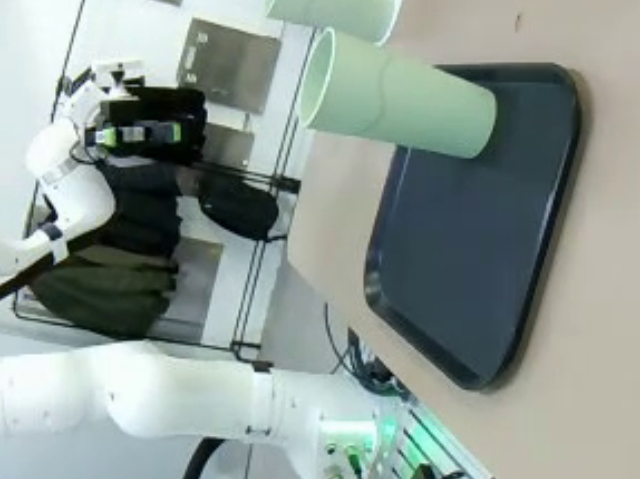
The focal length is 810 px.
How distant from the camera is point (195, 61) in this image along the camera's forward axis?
4422 millimetres

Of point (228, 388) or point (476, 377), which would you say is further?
point (228, 388)

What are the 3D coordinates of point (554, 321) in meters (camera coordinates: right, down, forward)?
(0.163, 0.057, 0.547)

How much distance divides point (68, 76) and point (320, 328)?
77.25 inches

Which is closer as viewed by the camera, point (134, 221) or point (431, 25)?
point (431, 25)

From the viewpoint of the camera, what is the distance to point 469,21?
0.80 metres

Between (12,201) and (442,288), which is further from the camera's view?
(12,201)

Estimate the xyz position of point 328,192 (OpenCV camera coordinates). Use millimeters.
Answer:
(11, -65, 1129)

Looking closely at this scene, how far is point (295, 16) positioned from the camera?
101.6 cm

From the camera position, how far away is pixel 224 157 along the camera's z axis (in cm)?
459.2

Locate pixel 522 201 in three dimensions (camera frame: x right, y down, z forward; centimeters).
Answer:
(15.7, -3.0, 61.9)

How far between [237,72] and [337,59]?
3.97 metres

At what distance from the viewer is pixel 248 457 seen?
186.08 inches

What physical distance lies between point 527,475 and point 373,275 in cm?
37.3

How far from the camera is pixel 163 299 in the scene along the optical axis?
4403mm

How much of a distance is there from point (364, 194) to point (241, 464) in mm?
4054

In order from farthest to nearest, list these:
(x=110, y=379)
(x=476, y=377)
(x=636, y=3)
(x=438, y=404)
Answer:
(x=110, y=379) → (x=438, y=404) → (x=476, y=377) → (x=636, y=3)

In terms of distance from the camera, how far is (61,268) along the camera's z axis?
419.8cm

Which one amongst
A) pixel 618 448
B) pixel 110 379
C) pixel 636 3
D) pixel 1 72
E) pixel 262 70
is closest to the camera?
pixel 618 448

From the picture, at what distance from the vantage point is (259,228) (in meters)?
4.49

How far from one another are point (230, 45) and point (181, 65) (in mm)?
294

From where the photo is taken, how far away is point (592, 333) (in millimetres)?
504

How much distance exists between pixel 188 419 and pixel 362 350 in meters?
0.28
